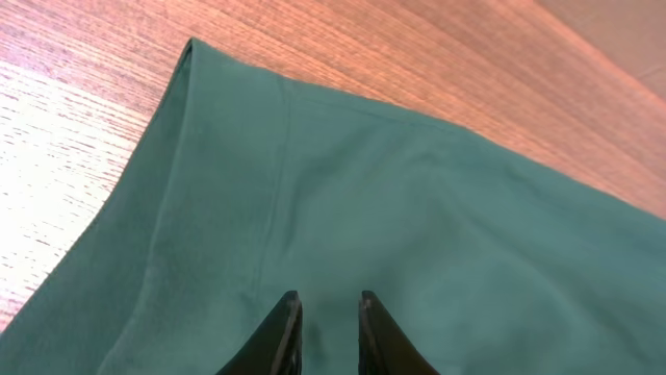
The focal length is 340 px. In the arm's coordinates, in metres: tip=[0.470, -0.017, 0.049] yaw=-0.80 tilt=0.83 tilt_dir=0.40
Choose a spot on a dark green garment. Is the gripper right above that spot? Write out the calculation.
Dark green garment: pixel (299, 188)
Where the gripper would land: (284, 303)
Offset right in the image: about 0.004 m
Offset up in the image: about 0.050 m
Image right, in the arm's axes = (cos(yaw), sin(yaw)) = (cos(-0.80), sin(-0.80)) = (0.697, -0.717)
Image up, in the arm's axes = (-sin(yaw), cos(yaw)) = (0.717, 0.697)
Move = offset right * image right + offset up * image up = 0.004 * (0.697, -0.717) + 0.050 * (0.717, 0.697) = (0.039, 0.032) m
New position = tip + move = (0.470, -0.017) + (0.039, 0.032) = (0.509, 0.015) m
Distance to move = sqrt(0.039^2 + 0.032^2) = 0.050 m
Lined up (within 0.02 m)? 0.050 >= 0.02, so no
